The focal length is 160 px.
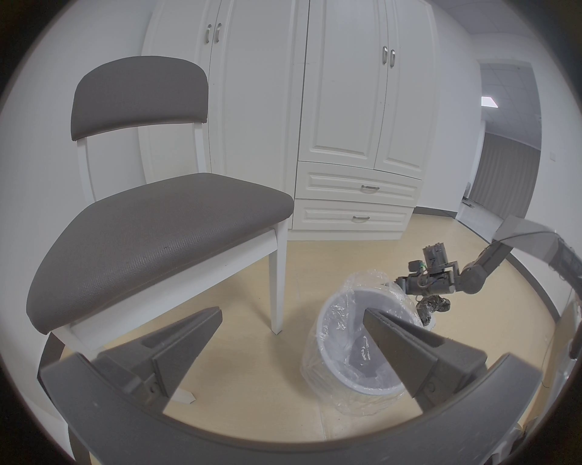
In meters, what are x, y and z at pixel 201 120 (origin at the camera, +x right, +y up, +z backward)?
(-0.260, 0.333, -0.359)

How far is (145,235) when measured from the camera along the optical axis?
125mm

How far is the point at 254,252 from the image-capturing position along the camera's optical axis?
234 mm

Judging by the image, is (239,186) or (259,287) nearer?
(239,186)

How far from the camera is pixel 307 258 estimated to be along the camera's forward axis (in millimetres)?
790

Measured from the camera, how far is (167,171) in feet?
2.046

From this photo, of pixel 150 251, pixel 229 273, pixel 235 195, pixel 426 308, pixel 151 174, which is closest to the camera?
pixel 150 251

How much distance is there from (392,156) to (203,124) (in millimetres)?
927

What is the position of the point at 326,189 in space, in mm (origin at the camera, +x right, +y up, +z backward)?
(180, 221, -750)

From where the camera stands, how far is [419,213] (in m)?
1.527

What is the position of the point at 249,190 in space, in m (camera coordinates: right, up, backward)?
(-0.070, 0.076, -0.264)

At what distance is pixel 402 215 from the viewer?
881 mm

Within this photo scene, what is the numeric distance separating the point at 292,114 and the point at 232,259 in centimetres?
65.3

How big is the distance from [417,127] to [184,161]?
121.4 cm

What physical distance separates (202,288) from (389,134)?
0.951m

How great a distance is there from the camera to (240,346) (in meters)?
0.404

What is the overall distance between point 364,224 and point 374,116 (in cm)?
59.2

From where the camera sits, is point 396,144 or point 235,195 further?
point 396,144

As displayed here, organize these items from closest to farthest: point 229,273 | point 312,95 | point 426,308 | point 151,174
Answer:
1. point 229,273
2. point 426,308
3. point 312,95
4. point 151,174

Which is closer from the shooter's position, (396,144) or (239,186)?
(239,186)

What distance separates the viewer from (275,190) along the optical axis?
0.269m

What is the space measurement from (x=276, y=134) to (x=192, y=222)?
2.017 ft

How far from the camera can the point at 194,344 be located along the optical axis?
62 millimetres
